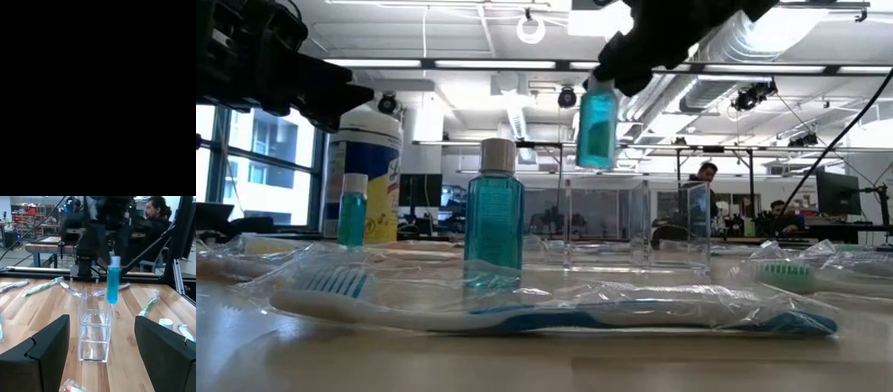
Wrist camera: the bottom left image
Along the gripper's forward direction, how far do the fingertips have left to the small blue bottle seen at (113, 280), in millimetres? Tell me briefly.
Still 229 mm.
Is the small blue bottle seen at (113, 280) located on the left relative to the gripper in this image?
No
